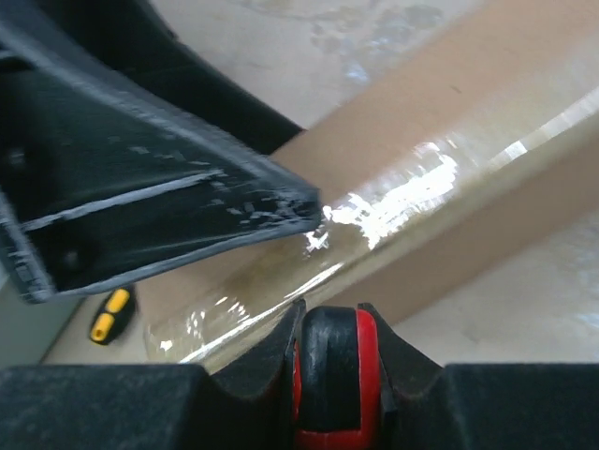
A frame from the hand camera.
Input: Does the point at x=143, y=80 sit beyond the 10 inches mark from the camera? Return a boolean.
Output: false
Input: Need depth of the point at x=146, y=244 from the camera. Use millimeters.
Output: 128 millimeters
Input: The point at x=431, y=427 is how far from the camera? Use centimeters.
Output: 3.0 centimeters
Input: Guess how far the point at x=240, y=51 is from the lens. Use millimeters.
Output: 442 millimeters
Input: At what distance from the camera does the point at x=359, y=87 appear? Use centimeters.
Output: 36.6 centimeters
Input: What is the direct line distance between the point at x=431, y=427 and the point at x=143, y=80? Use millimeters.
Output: 181 millimeters
